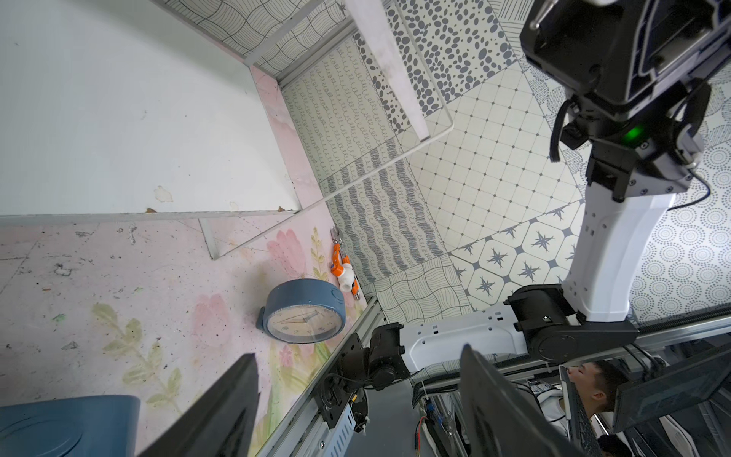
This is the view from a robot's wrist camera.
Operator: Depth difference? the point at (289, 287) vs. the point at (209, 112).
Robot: 123 millimetres
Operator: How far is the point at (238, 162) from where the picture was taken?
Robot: 254 millimetres
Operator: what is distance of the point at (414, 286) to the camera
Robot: 785 millimetres
